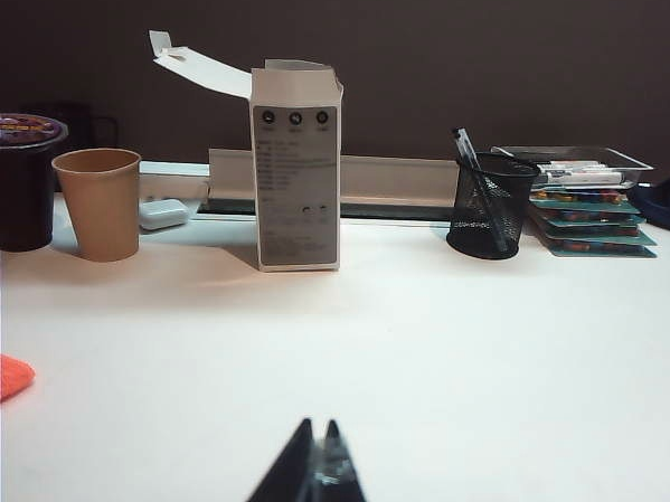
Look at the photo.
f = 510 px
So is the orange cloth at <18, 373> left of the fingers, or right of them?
Left, no doubt.
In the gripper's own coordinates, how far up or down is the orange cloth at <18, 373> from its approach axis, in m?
Move the gripper 0.161 m down.
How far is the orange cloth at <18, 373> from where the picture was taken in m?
Looks like 0.332 m.
